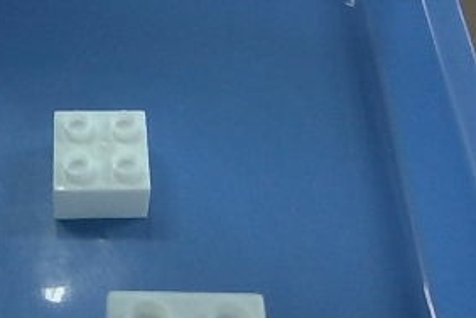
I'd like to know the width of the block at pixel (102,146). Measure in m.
That'd be about 0.031 m.
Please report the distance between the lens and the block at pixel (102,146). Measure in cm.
Somewhere near 26.4 cm.
